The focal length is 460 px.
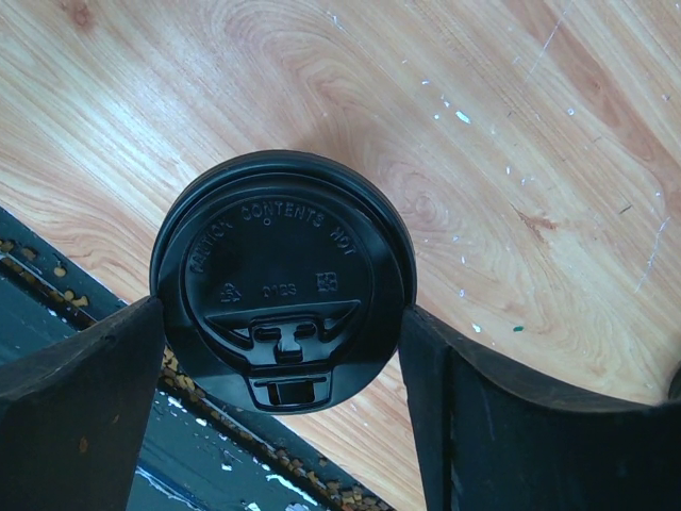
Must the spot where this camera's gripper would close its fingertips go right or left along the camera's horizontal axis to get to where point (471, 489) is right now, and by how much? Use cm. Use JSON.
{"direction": "right", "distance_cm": 4.3}

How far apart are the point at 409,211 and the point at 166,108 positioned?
0.141 meters

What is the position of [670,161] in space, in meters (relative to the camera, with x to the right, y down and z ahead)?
(0.172, -0.049, 0.254)

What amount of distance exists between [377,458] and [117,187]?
0.246m

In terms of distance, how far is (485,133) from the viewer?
24.4 centimetres

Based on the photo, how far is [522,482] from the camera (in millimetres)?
67

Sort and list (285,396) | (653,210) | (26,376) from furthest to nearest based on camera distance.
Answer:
(653,210) → (285,396) → (26,376)

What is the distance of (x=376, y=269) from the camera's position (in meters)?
0.138

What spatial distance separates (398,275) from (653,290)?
218 millimetres

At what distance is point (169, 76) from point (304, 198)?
0.470ft

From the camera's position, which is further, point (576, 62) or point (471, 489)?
point (576, 62)

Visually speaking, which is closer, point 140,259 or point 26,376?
point 26,376

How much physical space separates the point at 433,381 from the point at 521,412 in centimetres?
4.2

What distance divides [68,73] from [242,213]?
166 mm

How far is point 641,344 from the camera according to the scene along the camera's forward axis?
296 mm

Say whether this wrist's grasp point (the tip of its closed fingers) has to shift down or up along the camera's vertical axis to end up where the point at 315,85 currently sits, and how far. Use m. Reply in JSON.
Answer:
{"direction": "up", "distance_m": 0.103}

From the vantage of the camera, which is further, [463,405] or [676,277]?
[676,277]

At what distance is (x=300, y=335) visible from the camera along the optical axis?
5.57 inches

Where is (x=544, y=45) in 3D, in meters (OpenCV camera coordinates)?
(0.098, -0.102, 0.230)

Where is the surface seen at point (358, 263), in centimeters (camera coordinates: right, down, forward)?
(0.5, 0.2, 13.7)

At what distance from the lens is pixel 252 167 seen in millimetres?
130

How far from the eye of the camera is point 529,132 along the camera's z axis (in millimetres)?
245

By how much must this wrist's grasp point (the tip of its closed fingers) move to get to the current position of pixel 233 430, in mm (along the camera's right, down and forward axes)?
(-56, 107, 170)

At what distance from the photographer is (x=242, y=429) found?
1.053 ft

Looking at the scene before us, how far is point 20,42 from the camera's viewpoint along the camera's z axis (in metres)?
0.214

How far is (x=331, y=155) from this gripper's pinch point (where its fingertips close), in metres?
0.119

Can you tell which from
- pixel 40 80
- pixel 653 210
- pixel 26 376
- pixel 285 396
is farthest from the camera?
pixel 653 210
